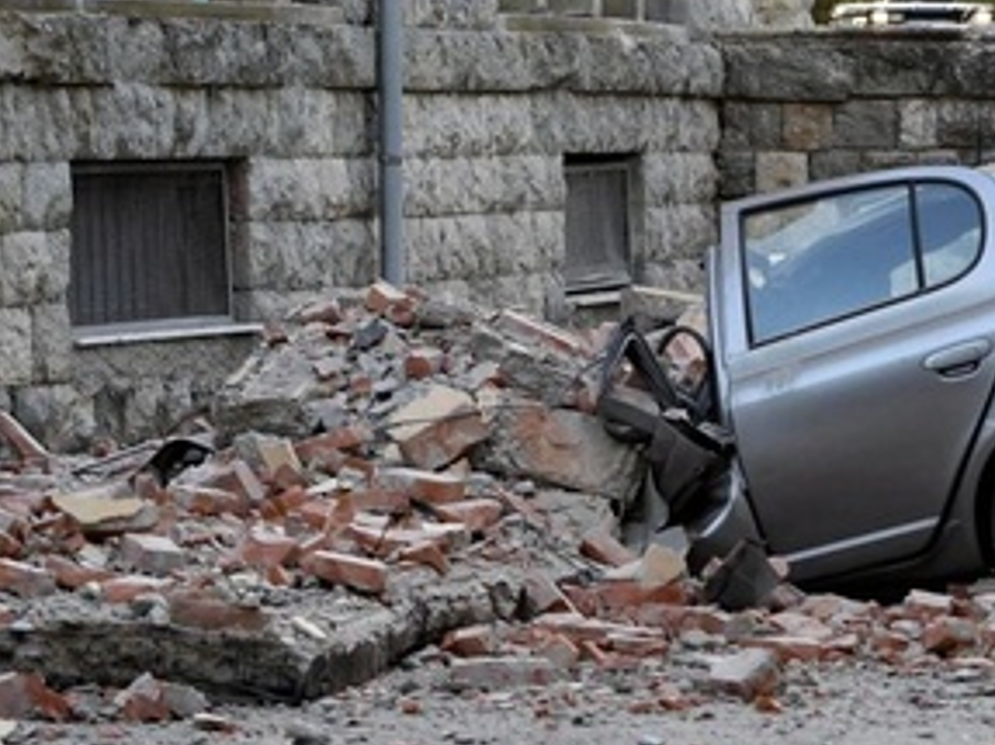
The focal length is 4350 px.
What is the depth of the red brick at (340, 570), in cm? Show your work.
Endpoints: (300, 559), (389, 582)
Actual span ≈ 25.8 cm
Apparent span = √((389 − 300)² + (582 − 559)²) = 92 px
Depth = focal length × actual span / apparent span = 4350 × 25.8 / 92 = 1219.9 cm
